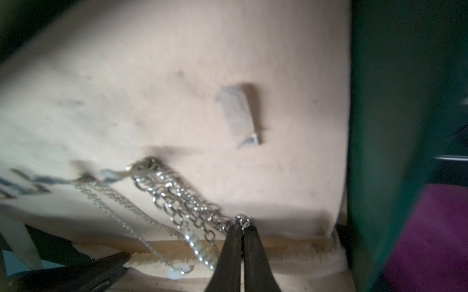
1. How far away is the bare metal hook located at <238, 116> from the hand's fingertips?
Measured at the fingertips, my distance to the bare metal hook located at <238, 116> is 7.3 cm.
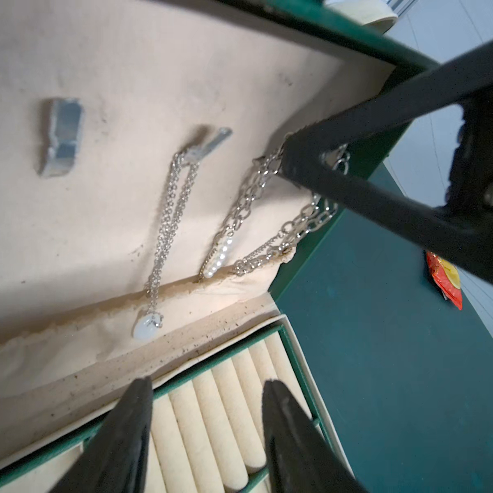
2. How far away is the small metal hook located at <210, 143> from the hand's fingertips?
Measured at the fingertips, my distance to the small metal hook located at <210, 143> is 8.2 cm.
